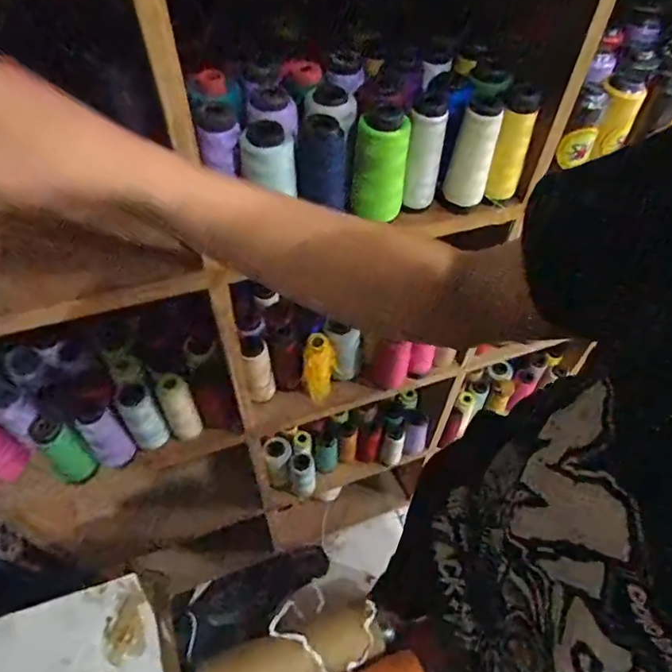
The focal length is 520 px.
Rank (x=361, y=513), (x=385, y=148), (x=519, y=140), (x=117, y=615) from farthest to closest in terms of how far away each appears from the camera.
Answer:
1. (x=361, y=513)
2. (x=117, y=615)
3. (x=519, y=140)
4. (x=385, y=148)

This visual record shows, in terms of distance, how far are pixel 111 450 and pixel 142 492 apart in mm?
370

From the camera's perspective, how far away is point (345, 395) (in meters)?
0.766

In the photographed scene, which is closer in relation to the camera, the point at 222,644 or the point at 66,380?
the point at 66,380

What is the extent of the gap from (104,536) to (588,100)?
101.0cm

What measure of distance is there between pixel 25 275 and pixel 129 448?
12.78 inches

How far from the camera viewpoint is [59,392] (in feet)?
2.239

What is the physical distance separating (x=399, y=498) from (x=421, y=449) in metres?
0.376

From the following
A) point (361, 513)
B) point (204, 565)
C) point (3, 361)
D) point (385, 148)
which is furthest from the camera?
point (361, 513)

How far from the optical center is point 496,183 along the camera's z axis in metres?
0.528

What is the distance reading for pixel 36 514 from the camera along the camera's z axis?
91.4cm

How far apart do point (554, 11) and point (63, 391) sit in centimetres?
68.3

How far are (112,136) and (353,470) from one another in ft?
2.855

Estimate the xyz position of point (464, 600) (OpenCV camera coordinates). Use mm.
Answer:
(102, 209, 409)

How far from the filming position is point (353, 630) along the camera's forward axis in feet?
3.311

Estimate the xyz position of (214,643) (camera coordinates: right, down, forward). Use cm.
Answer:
(-25.1, 64.1, 111.0)

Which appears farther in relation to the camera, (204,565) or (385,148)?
(204,565)

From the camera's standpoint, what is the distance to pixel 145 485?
1.015 metres

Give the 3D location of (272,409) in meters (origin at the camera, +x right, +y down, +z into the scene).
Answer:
(-0.086, 0.103, 0.738)

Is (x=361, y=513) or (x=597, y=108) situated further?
(x=361, y=513)

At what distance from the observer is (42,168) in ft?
0.819

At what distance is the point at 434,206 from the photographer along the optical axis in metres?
0.535

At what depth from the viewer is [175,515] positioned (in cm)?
104.0
